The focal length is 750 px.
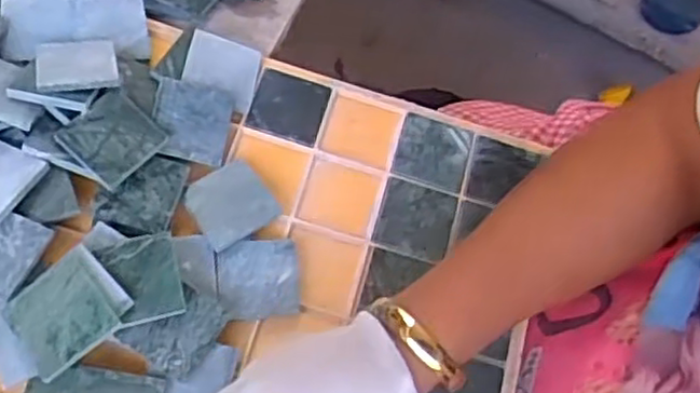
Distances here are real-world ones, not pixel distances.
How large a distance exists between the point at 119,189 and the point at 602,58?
2.776 feet

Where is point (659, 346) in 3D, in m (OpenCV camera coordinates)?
(0.160, 0.077, 0.389)

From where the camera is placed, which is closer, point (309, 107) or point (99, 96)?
point (99, 96)

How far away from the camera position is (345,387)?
36.7 cm

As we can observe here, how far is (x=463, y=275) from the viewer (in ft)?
1.298

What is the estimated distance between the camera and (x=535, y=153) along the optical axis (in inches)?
20.56

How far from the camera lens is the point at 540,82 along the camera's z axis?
1.145 metres

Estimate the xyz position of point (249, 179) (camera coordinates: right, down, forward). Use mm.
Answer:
(-64, -11, 477)

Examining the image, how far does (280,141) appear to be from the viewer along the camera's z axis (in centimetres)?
49.9

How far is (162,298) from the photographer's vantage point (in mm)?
422

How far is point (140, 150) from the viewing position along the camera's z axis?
455 millimetres

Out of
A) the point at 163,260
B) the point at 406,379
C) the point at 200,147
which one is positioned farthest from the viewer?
the point at 200,147

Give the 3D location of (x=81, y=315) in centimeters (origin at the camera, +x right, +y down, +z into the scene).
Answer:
(-14.7, 6.5, 40.5)

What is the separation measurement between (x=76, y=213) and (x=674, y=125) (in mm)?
342

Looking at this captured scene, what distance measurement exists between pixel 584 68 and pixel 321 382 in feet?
2.888

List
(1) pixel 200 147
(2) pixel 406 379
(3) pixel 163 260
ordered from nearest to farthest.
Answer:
1. (2) pixel 406 379
2. (3) pixel 163 260
3. (1) pixel 200 147

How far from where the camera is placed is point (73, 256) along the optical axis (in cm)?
41.9

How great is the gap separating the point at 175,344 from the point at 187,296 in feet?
0.093

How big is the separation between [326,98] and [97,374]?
230 mm

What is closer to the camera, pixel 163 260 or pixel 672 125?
pixel 672 125

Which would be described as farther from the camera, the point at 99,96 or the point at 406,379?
the point at 99,96

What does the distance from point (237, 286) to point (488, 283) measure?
0.497 ft

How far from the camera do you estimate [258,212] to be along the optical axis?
46.7 cm
